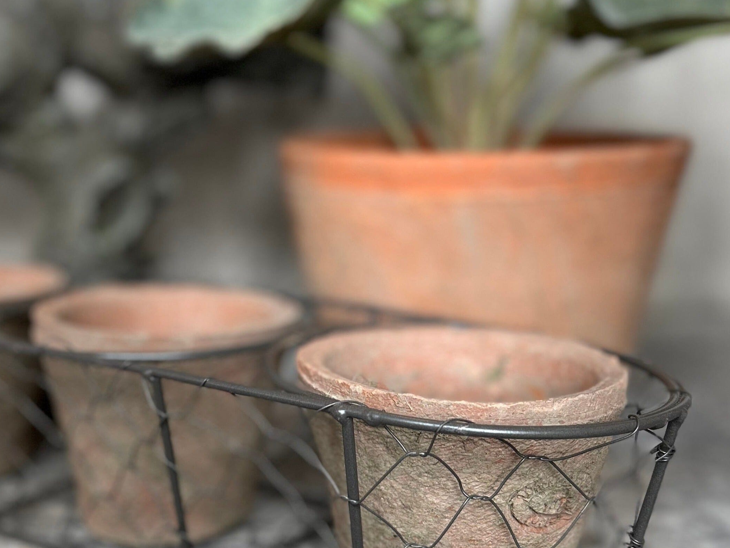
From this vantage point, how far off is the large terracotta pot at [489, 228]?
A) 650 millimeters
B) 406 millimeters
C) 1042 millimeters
A

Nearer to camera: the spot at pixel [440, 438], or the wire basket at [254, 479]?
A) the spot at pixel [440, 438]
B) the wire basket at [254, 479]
A

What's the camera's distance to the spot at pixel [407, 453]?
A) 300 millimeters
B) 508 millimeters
B

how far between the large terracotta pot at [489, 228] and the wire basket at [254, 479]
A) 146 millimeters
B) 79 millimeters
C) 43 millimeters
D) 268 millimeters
A

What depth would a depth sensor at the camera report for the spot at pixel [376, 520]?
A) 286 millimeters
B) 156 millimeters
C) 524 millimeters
C

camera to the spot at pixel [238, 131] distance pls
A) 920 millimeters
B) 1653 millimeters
A

